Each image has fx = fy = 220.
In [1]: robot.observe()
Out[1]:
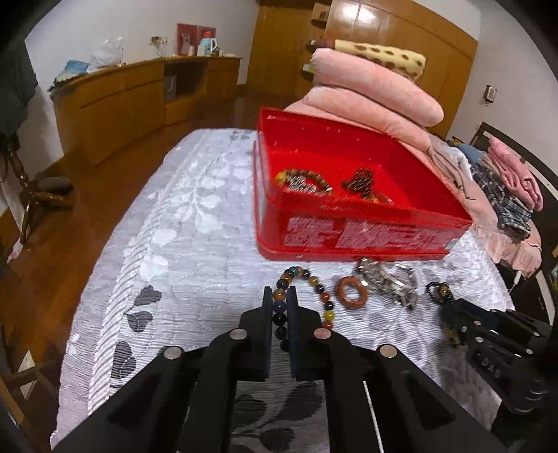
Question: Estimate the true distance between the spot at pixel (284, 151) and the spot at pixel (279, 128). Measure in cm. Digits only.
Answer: 4.0

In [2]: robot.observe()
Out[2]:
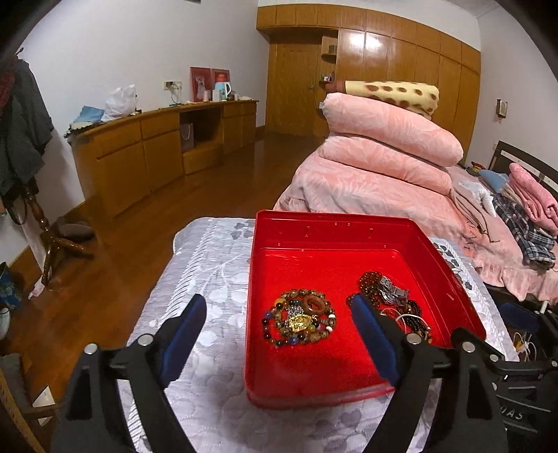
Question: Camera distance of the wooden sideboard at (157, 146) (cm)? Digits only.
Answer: 127.3

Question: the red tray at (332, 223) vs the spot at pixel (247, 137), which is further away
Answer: spot at pixel (247, 137)

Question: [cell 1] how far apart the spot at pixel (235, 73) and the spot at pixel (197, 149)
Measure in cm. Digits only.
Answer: 258.2

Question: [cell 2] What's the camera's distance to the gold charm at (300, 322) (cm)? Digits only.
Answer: 21.2

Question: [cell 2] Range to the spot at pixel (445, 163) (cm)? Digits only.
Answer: 68.7

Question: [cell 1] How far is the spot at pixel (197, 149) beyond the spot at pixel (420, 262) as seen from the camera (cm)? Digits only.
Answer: 8.1

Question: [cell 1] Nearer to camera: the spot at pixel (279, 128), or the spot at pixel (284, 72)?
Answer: spot at pixel (279, 128)

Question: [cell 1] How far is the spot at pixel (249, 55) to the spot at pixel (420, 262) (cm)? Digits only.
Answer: 415.3

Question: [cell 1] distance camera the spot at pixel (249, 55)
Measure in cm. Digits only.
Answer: 273.0

